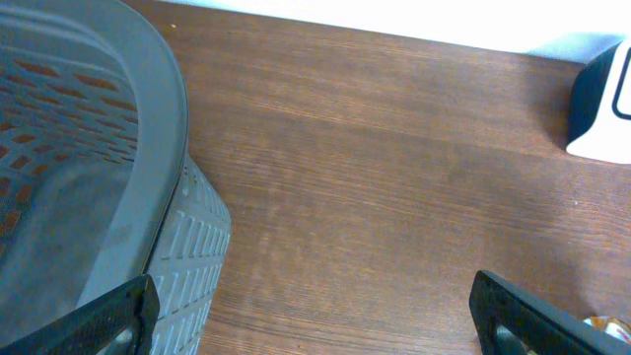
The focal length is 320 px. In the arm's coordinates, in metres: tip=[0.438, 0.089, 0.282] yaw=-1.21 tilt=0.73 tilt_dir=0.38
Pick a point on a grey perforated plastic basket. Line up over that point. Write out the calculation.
Grey perforated plastic basket: at (73, 111)
Going straight down, the gripper lands at: (319, 274)
Gap right in the picture: about -0.205 m
Gap up in the picture: about 0.131 m
Picture right, in the arm's axes = (cos(yaw), sin(yaw)) = (cos(-1.21), sin(-1.21)) = (0.353, -0.936)
Picture up, in the arm's axes = (-sin(yaw), cos(yaw)) = (0.936, 0.353)
Move = gap right * picture right + gap up * picture up = -0.205 * (0.353, -0.936) + 0.131 * (0.936, 0.353) = (0.050, 0.238) m
Goal = tip + move = (0.438, 0.089) + (0.050, 0.238) = (0.488, 0.327) m
Distance to move = sqrt(0.050^2 + 0.238^2) = 0.243 m
Lined up to begin with (within 0.02 m)? 0.243 >= 0.02, so no
